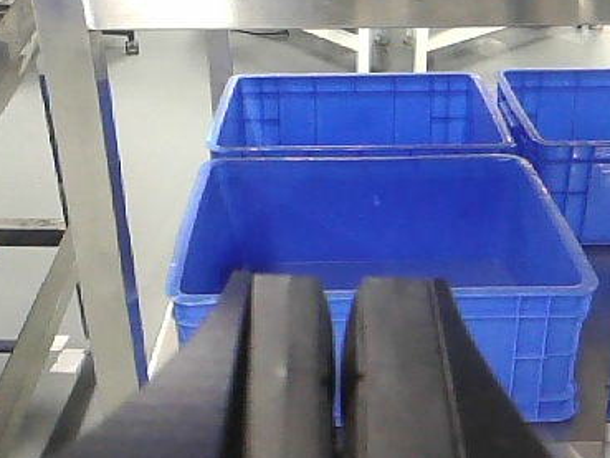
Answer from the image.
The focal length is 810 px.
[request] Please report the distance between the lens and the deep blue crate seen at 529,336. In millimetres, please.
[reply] about 830 mm
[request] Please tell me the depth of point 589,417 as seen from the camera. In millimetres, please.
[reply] about 883 mm
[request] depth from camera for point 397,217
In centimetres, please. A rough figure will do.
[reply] about 110 cm
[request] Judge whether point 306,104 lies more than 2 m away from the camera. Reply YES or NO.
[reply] NO
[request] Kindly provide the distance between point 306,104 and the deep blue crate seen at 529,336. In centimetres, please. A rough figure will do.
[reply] about 67 cm
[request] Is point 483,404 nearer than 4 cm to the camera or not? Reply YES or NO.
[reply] NO
